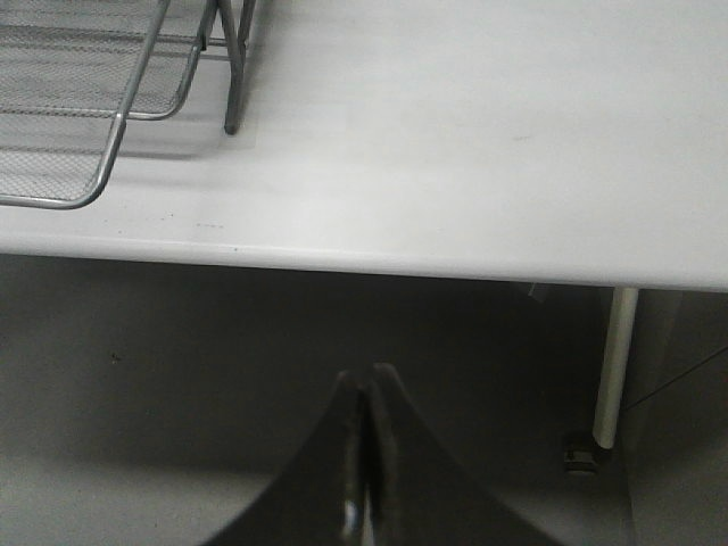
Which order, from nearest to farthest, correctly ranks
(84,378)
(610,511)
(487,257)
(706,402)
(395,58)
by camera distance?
(487,257), (395,58), (706,402), (610,511), (84,378)

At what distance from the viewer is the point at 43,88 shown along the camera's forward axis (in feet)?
1.62

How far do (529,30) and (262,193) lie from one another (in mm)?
305

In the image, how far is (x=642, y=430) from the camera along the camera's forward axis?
0.88 metres

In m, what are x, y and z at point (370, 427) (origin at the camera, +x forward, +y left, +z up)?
(0.088, -0.002, -0.026)

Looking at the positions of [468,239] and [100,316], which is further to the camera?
[100,316]

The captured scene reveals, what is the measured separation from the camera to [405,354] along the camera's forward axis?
1.15 m

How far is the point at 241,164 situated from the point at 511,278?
23.4 centimetres

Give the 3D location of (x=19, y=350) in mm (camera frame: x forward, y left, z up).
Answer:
(1193, 719, -192)

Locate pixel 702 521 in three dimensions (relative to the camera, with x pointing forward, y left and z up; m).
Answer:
(0.706, -0.429, -0.328)

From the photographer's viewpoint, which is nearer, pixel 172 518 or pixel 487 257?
pixel 487 257

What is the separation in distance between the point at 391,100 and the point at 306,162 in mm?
99

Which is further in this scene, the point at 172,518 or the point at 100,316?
the point at 100,316

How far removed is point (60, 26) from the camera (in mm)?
526

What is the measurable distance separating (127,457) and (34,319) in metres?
0.39

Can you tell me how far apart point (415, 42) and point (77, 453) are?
3.290 ft

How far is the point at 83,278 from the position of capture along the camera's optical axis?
125.8cm

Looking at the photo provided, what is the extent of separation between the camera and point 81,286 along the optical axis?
1.25 metres

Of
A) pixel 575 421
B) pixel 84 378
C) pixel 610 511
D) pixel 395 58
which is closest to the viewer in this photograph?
pixel 395 58

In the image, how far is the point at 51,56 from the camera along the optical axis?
51.3cm

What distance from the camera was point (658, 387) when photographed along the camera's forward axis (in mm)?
823

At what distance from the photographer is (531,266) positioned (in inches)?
16.42

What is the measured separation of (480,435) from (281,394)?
0.40 metres
